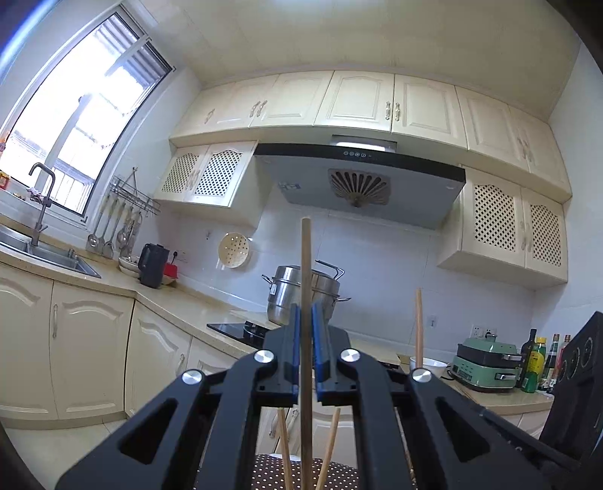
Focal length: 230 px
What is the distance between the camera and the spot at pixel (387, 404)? 0.070m
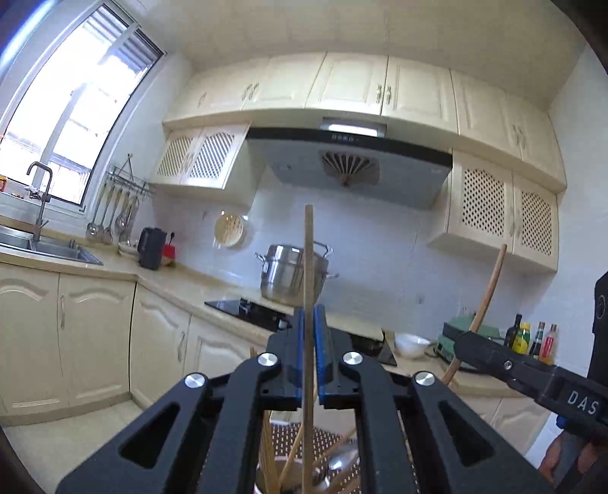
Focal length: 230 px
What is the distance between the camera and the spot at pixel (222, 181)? 1.201m
